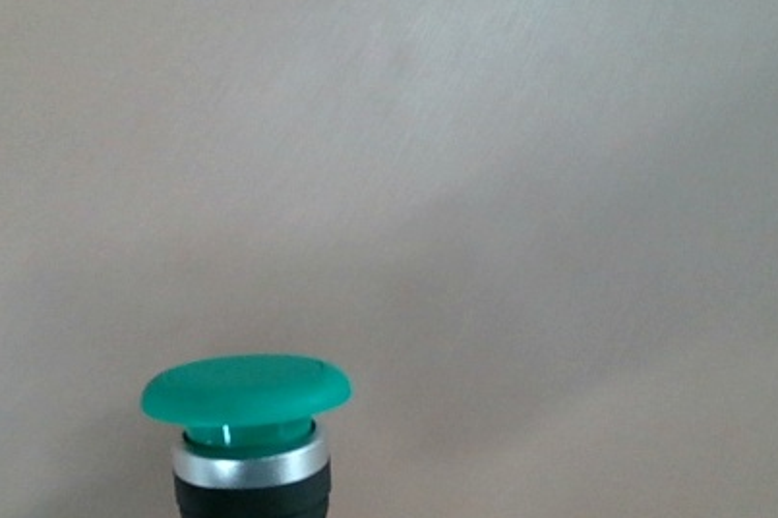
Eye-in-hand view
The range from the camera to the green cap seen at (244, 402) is 0.131 m.
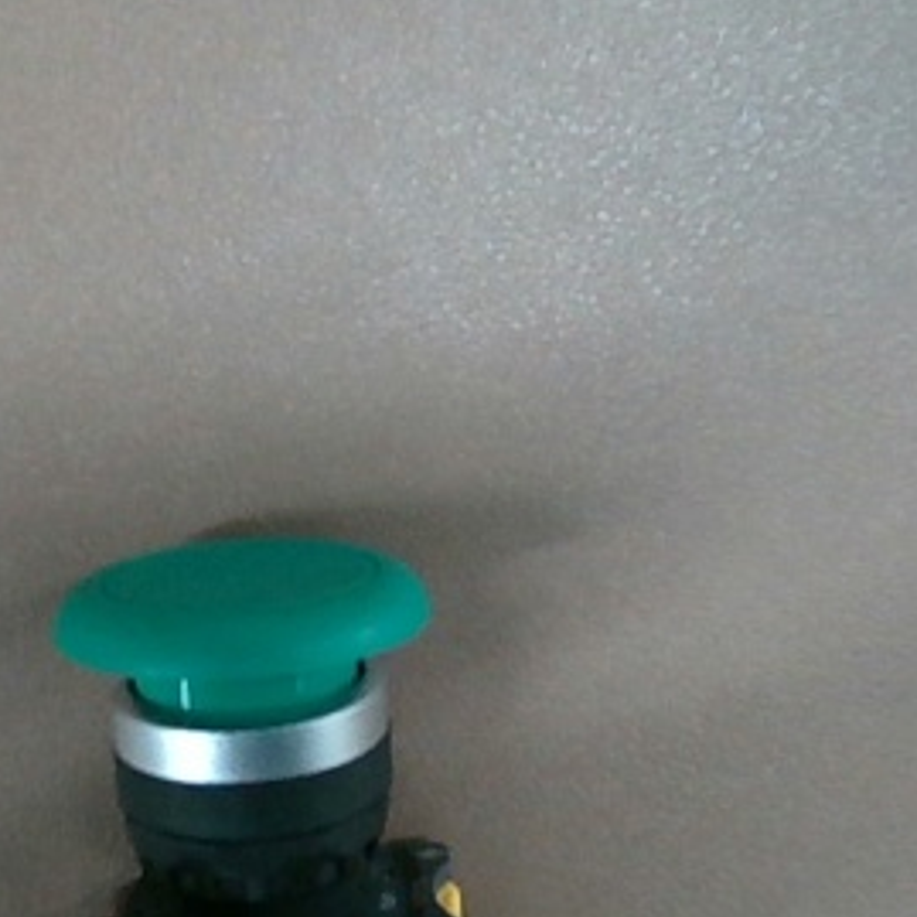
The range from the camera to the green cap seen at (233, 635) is 0.129 m.
